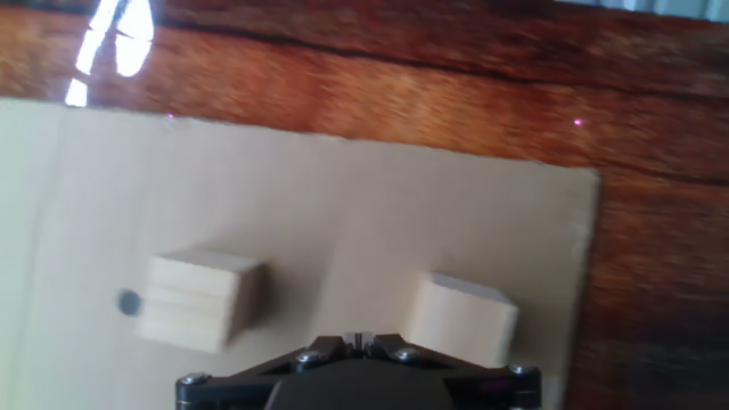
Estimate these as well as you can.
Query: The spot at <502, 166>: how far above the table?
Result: 0.0 cm
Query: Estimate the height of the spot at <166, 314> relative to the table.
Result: 6.8 cm
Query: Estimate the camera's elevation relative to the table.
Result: 40.9 cm
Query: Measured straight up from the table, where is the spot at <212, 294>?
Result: 6.7 cm
